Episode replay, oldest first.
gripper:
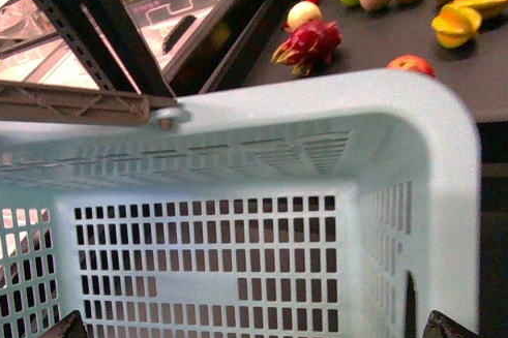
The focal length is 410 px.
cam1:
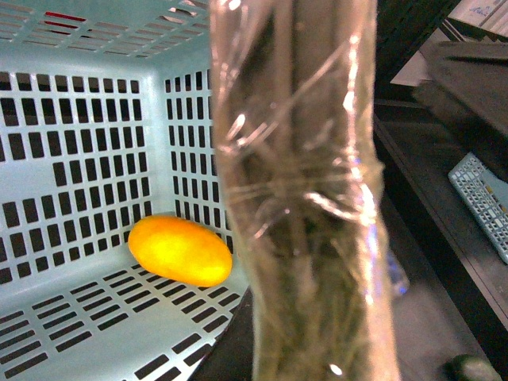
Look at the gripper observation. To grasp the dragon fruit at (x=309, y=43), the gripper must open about 116 millimetres.
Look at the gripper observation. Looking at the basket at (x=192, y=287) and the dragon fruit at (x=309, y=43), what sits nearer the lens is the basket.
